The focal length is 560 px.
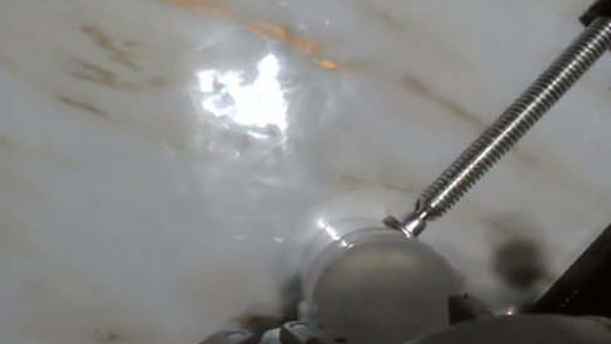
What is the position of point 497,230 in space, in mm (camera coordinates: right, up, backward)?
(103, -32, -308)

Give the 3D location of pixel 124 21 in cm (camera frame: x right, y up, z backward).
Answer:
(-9.7, 8.0, -30.0)

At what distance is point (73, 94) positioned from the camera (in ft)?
0.98

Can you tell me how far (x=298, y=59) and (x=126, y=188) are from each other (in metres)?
0.12

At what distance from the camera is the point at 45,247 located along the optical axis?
0.30 metres

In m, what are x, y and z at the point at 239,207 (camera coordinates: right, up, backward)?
(-0.036, -0.019, -0.302)

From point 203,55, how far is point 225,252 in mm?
106

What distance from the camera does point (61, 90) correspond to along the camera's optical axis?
29.8 cm

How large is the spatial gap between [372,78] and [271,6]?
0.07 m

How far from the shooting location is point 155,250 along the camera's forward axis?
29.9 cm

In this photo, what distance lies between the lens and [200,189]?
0.30 metres

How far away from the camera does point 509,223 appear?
0.31 metres

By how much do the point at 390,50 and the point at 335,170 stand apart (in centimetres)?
7.1

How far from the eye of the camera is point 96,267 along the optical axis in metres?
0.30

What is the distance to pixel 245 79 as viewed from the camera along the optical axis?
0.994ft

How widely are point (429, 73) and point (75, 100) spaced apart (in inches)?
7.47

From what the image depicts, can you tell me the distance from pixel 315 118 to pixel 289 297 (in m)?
0.10

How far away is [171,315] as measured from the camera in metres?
0.30
